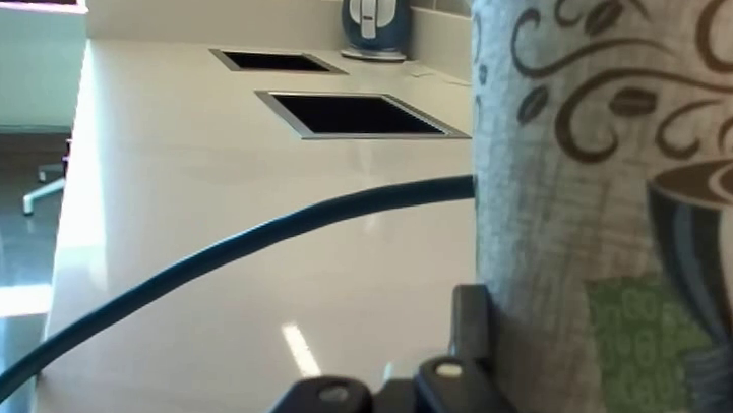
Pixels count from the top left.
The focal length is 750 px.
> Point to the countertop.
(172, 155)
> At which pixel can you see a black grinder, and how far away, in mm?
I don't see a black grinder.
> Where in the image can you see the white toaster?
No white toaster in view, so I can't say.
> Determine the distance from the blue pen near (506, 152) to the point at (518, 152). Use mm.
I can't tell, because I don't see any blue pen.
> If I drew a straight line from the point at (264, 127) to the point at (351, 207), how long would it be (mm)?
That's roughly 562 mm.
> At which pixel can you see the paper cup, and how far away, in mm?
(639, 94), 126 mm
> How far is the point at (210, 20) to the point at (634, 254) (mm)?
It comes to 1506 mm.
